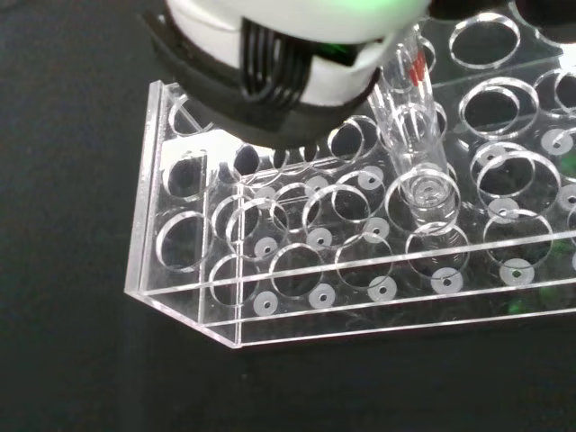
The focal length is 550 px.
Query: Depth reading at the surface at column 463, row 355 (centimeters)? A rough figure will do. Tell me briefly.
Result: I'd estimate 20 centimeters.
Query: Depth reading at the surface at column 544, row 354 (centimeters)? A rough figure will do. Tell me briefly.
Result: I'd estimate 19 centimeters.
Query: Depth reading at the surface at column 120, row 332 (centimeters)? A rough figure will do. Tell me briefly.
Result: I'd estimate 25 centimeters.
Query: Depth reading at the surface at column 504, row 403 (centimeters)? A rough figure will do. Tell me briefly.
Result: I'd estimate 19 centimeters.
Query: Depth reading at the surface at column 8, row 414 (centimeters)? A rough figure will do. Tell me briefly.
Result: I'd estimate 25 centimeters.
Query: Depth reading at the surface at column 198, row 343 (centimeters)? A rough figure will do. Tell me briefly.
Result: I'd estimate 23 centimeters.
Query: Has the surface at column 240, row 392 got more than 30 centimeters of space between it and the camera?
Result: nope
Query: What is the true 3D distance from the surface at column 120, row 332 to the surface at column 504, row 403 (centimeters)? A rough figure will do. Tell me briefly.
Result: 16 centimeters or so.
